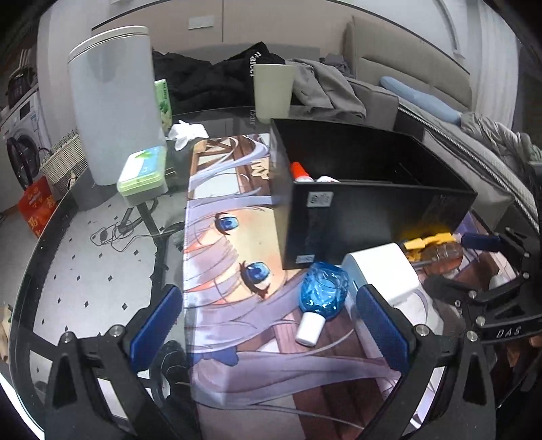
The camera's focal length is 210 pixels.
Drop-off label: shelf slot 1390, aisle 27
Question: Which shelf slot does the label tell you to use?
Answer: Shelf slot 1390

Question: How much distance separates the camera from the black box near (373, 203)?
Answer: roughly 10.9 centimeters

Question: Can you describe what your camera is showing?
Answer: A gripper with blue fingertips is open over a cluttered glass table with a patterned covering, an open black box and several small items, with another robot gripper at the right and a sofa behind.

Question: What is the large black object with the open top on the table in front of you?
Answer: It is an open black box.

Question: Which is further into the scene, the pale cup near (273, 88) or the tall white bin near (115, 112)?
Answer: the pale cup

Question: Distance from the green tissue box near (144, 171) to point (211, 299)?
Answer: roughly 14.5 centimeters

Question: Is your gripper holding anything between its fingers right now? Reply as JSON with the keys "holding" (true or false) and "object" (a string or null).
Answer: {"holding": false, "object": null}

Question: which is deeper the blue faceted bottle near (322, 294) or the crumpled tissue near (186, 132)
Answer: the crumpled tissue

